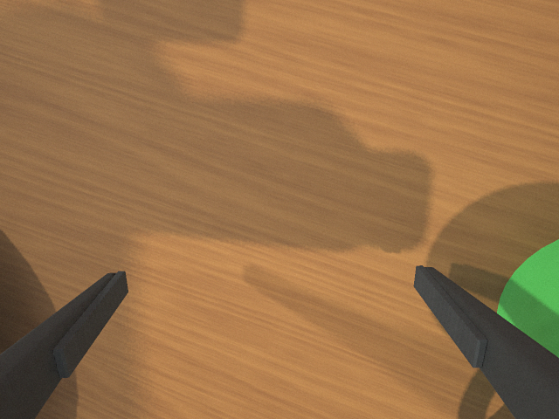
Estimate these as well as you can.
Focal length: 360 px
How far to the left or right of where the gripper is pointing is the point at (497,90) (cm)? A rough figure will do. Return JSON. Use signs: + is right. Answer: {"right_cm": 8}
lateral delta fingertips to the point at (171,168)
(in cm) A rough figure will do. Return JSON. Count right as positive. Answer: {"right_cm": -4}
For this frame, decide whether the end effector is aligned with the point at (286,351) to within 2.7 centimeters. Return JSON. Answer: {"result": false}
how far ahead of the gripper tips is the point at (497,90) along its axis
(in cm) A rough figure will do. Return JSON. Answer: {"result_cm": 2}
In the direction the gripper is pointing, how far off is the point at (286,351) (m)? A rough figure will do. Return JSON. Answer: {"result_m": 0.03}
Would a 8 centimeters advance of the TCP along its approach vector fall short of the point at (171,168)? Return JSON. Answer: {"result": false}
